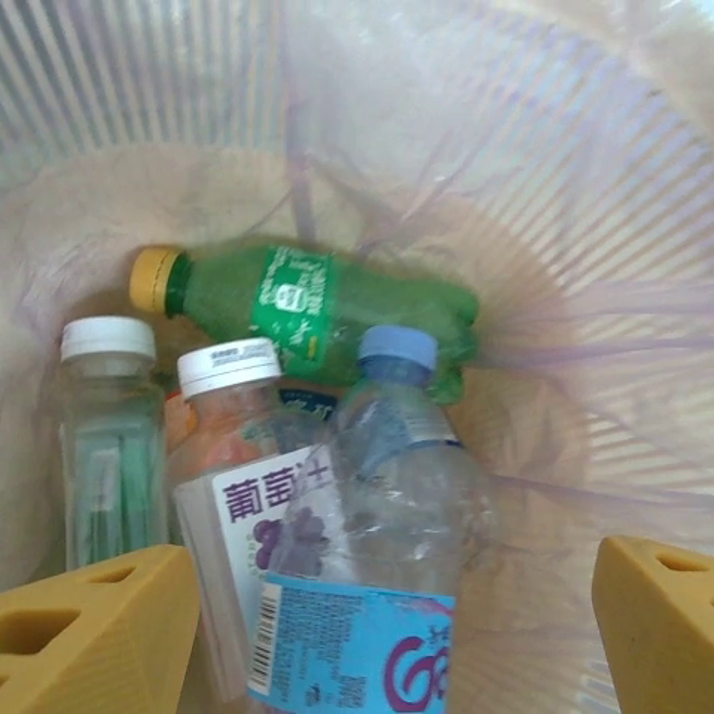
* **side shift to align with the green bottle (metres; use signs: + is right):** -0.03
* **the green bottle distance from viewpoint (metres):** 0.25
